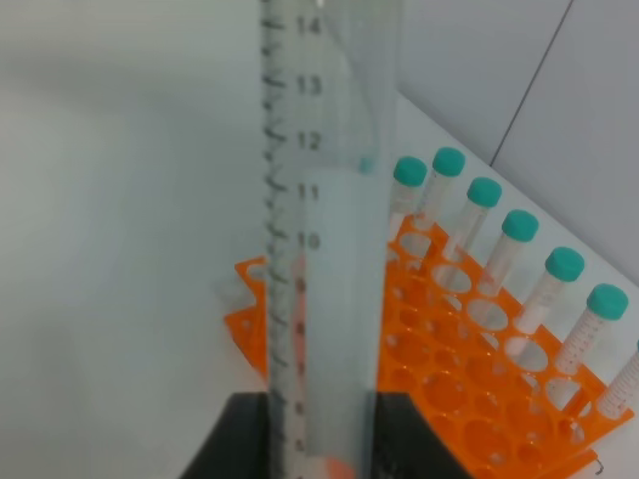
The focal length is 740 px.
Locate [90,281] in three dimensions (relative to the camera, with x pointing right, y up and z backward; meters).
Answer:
(-0.155, -0.028, -0.499)

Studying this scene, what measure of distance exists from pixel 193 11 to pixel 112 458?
55.0cm

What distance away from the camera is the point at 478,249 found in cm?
64.0

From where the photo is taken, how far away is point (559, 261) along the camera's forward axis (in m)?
0.456

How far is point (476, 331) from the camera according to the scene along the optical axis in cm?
49.9

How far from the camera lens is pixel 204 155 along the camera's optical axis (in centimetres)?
63.4

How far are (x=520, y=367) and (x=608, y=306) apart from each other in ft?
0.269

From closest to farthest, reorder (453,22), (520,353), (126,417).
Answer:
(126,417) → (520,353) → (453,22)

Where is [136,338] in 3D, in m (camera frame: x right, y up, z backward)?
(-0.118, -0.064, -0.474)

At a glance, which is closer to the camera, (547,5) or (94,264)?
(94,264)

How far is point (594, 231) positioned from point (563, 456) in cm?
60.6

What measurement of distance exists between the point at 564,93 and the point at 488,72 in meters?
0.076

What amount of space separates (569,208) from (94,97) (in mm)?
438

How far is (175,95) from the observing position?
688mm

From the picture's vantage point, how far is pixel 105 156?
1.960 ft

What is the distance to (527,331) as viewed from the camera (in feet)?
1.629

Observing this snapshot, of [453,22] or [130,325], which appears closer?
[130,325]

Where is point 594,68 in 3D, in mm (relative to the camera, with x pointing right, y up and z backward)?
(228, 141, -632)

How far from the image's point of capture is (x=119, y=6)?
30.66 inches

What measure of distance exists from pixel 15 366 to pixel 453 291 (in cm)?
29.3

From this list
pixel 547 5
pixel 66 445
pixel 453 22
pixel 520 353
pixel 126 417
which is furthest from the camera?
pixel 453 22

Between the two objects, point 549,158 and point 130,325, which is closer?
point 130,325

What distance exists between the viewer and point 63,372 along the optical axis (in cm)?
44.1
